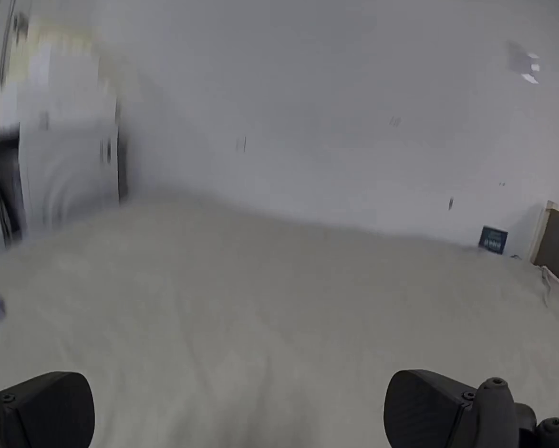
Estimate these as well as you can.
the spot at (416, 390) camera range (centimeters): 7
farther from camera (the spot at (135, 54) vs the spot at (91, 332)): spot at (135, 54)
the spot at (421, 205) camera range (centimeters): 111
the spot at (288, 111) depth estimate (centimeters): 111
